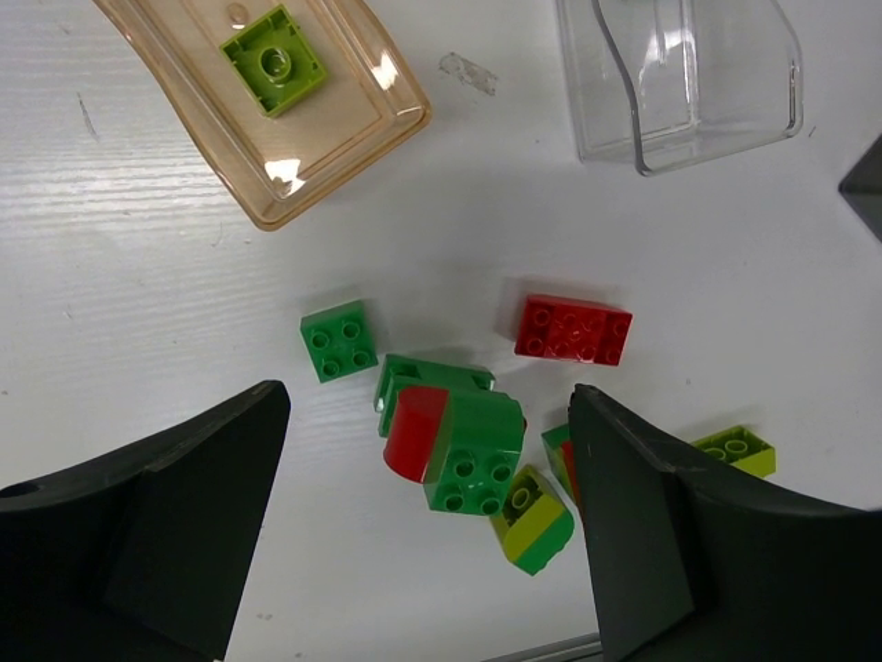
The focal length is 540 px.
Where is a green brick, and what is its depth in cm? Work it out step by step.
Pixel: (335, 334)
Edge pixels: (329, 309), (349, 373)
Span in pixels = √((349 - 329)² + (373 - 309)²) = 67 px
Actual span ≈ 3.4 cm
Depth = focal length × actual span / span in pixels = 540 × 3.4 / 67 = 27.4 cm
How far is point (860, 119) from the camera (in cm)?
31.2
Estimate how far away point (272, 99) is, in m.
0.237
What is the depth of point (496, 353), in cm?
31.3
